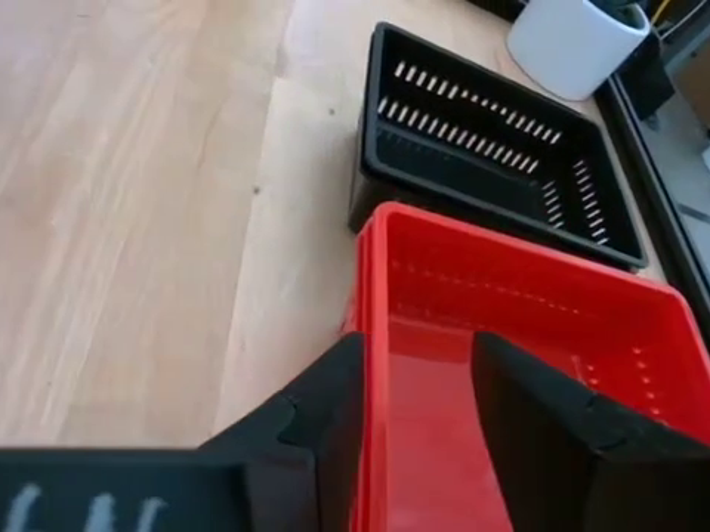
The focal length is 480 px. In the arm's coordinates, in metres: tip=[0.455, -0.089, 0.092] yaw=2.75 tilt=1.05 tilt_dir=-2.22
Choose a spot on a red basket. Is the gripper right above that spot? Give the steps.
Red basket: pixel (456, 280)
Going straight down, the gripper lands at: (375, 387)
Error right in the picture ≈ 0.049 m
Error up in the picture ≈ 0.066 m
Picture right, in the arm's axes = (cos(yaw), sin(yaw)) = (cos(2.75), sin(2.75)) = (-0.924, 0.382)
Picture up, in the arm's axes = (-sin(yaw), cos(yaw)) = (-0.382, -0.924)
Move = error right * picture right + error up * picture up = 0.049 * (-0.924, 0.382) + 0.066 * (-0.382, -0.924) = (-0.070, -0.042) m
Target = tip + move = (0.455, -0.089) + (-0.070, -0.042) = (0.385, -0.131) m
Distance to move = sqrt((-0.070)^2 + (-0.042)^2) = 0.082 m
Lined up (within 0.02 m)? 0.082 >= 0.02, so no
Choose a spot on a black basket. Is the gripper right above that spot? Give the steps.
Black basket: pixel (477, 149)
Going straight down, the gripper lands at: (375, 387)
Error right in the picture ≈ 0.092 m
Error up in the picture ≈ 0.193 m
Picture right, in the arm's axes = (cos(yaw), sin(yaw)) = (cos(2.75), sin(2.75)) = (-0.924, 0.382)
Picture up, in the arm's axes = (-sin(yaw), cos(yaw)) = (-0.382, -0.924)
Move = error right * picture right + error up * picture up = 0.092 * (-0.924, 0.382) + 0.193 * (-0.382, -0.924) = (-0.159, -0.143) m
Target = tip + move = (0.455, -0.089) + (-0.159, -0.143) = (0.296, -0.232) m
Distance to move = sqrt((-0.159)^2 + (-0.143)^2) = 0.214 m
Lined up (within 0.02 m)? 0.214 >= 0.02, so no
